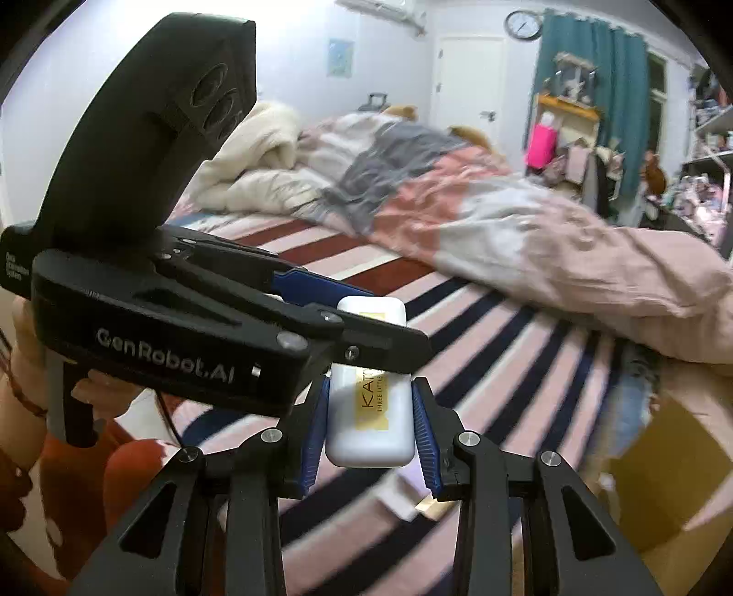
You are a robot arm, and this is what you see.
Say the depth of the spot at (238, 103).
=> 84 millimeters.
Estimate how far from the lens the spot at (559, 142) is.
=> 1695 millimeters.
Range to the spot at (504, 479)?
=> 59 millimeters.
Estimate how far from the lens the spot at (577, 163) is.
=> 1569 millimeters.
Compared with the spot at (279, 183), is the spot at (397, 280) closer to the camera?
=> Yes.
